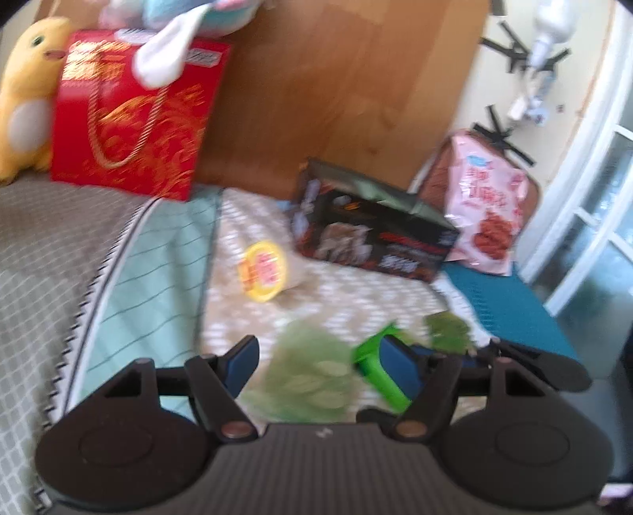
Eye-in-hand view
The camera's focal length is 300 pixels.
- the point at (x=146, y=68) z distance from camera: 183 mm.
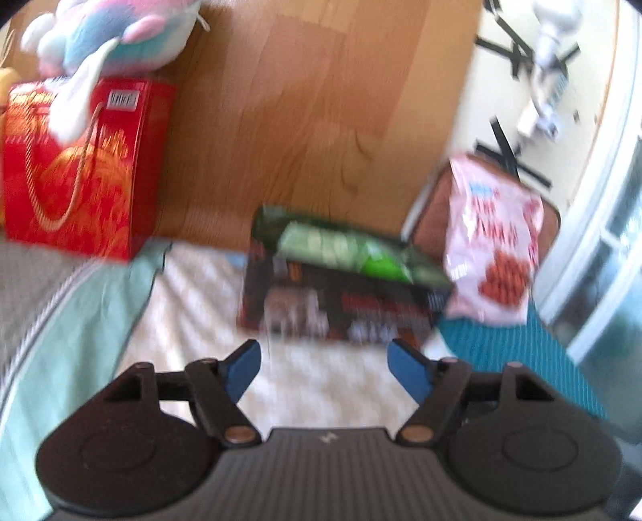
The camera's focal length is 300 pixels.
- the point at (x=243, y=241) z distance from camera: 398 mm.
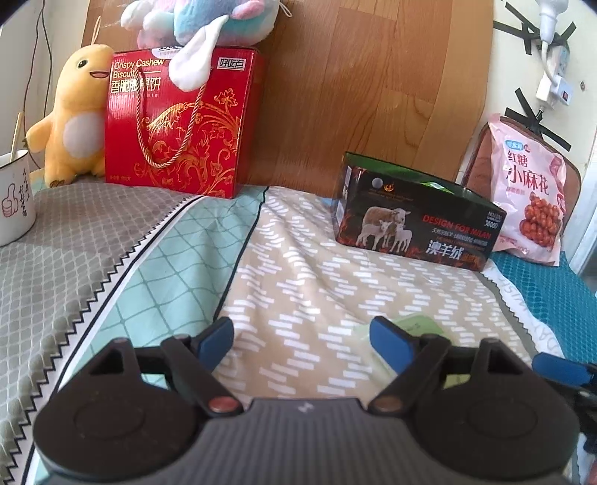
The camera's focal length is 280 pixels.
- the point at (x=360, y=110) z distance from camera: 382 mm.
